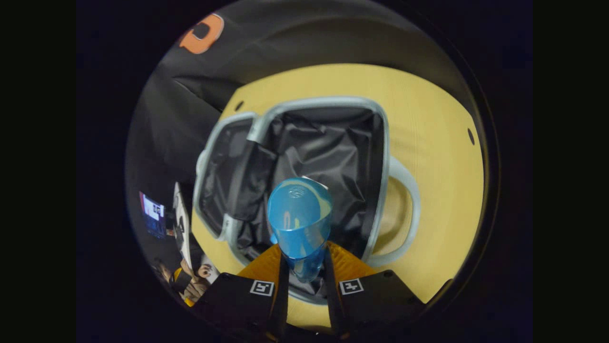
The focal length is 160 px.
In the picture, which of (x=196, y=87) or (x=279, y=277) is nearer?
(x=279, y=277)

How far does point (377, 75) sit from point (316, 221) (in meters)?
0.422

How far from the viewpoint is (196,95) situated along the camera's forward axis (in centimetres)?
46.6

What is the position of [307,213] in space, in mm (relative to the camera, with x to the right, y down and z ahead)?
(3, 16, 77)

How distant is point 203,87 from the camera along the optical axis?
43.5cm

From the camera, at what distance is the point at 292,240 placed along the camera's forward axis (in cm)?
8.2

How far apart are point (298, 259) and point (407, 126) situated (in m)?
0.311

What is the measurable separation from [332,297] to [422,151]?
0.945ft

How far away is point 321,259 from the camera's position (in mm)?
111

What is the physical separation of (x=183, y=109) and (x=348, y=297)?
905mm

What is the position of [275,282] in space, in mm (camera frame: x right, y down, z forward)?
(-17, 71, 81)

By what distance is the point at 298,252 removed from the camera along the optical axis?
0.296 ft

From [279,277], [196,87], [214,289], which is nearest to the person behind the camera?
[214,289]

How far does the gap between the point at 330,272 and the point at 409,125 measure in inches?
12.18

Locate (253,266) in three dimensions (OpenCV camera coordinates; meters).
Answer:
(-0.037, 0.068, 0.099)

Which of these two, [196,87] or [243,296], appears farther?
[196,87]

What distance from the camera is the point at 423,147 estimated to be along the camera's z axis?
0.214 meters

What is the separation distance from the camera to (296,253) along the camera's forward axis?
91mm

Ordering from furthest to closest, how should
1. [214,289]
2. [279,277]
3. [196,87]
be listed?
1. [196,87]
2. [279,277]
3. [214,289]

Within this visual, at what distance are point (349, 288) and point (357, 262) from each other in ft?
0.121

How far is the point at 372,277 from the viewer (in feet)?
0.244

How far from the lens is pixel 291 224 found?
0.249ft

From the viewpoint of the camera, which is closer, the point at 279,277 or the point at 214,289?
the point at 214,289
